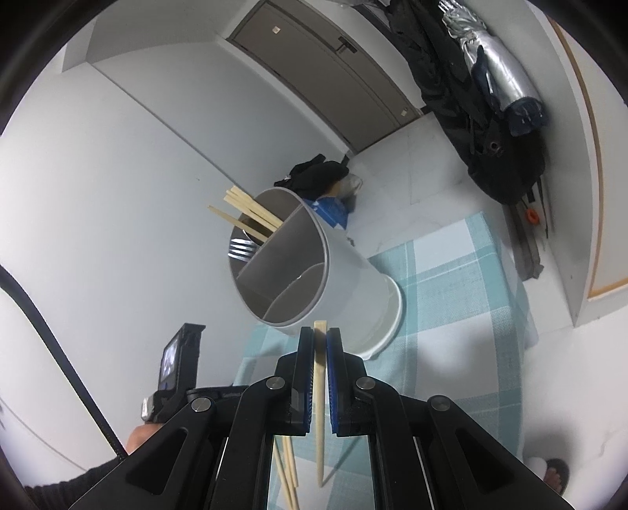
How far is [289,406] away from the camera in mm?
72

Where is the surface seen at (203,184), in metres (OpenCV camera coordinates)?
(-0.661, -0.489, 1.180)

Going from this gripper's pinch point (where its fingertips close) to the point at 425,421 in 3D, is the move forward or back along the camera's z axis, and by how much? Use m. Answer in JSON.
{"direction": "back", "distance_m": 0.066}

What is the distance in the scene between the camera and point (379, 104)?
1.909m

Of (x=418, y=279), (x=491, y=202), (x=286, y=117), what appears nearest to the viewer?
(x=418, y=279)

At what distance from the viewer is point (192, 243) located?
3.504 feet

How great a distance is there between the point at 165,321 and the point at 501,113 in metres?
1.235

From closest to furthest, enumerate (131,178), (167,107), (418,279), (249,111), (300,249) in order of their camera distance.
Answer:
(300,249)
(418,279)
(131,178)
(167,107)
(249,111)

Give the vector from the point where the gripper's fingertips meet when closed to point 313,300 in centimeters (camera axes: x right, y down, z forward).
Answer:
(-0.8, -1.4, 5.8)

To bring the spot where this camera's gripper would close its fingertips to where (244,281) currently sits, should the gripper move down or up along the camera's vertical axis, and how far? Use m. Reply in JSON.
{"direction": "up", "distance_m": 0.026}

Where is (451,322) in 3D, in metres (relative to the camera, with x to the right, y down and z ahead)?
(0.119, 0.046, 0.196)

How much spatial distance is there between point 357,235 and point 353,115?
1.588 m

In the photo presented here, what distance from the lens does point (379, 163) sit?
5.867 ft

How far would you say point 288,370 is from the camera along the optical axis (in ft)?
0.295

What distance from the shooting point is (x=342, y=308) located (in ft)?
0.654

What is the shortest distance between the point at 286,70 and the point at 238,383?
2.658 meters

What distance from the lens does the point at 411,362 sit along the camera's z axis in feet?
0.671

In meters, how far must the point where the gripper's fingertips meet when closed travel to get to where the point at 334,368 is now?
0.037

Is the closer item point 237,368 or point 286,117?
point 237,368

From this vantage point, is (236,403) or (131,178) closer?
(236,403)

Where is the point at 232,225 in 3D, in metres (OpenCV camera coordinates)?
(-0.486, -0.255, 1.254)

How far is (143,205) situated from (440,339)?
126.9cm

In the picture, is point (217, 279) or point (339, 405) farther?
point (217, 279)

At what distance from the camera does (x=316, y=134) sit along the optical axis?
7.151 feet

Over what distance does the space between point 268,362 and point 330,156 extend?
226.2 cm

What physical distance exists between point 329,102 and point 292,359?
261.5 cm

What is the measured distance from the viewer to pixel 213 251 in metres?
1.139
